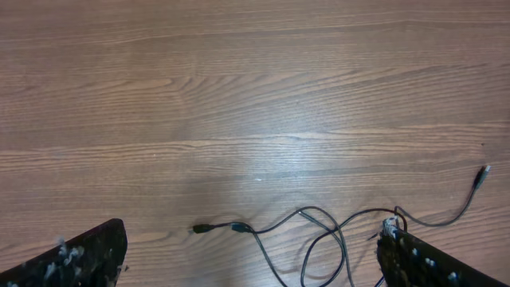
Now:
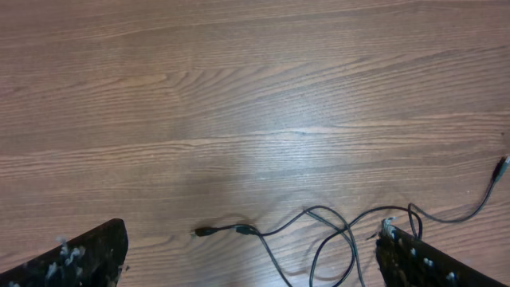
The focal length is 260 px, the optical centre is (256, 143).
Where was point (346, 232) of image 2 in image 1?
[336, 233]
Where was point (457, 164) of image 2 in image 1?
[441, 171]
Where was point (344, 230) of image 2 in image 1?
[335, 231]
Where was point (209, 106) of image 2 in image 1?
[211, 110]
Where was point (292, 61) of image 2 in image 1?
[290, 71]
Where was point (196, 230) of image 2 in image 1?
[194, 227]
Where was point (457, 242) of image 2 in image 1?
[441, 245]
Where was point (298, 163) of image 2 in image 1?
[292, 165]
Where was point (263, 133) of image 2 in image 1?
[260, 137]
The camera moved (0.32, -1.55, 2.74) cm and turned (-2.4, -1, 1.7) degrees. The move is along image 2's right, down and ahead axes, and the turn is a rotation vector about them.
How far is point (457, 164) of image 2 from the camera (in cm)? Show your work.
Same point in image 1: (441, 171)
Lens distortion: small
With the camera's turn undone = (441, 171) rotated by (2.4, 1, -1.7) degrees = (448, 155)
Parallax in x = 448 - 457 = -9 px, too small to triangulate
Depth ~ 46.1 cm
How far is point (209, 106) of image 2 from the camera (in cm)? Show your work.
Same point in image 1: (211, 110)
Lens distortion: small
With the camera's turn undone = (211, 110) rotated by (2.4, 1, -1.7) degrees = (214, 100)
Parallax in y = 100 - 106 = -6 px, too small to triangulate
Depth ~ 46.5 cm
